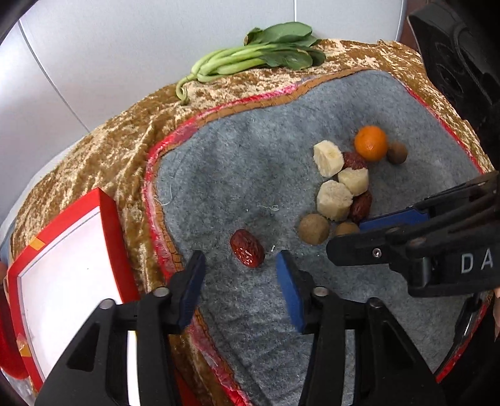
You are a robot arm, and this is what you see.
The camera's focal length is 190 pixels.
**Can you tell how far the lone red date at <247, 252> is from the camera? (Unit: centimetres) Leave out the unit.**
12.1

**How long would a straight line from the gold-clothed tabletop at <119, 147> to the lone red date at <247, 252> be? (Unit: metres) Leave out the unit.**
0.192

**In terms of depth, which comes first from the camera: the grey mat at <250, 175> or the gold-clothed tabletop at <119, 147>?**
grey mat

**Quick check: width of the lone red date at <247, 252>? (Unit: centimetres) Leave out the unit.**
1.8

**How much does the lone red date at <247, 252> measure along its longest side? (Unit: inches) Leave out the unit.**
1.1

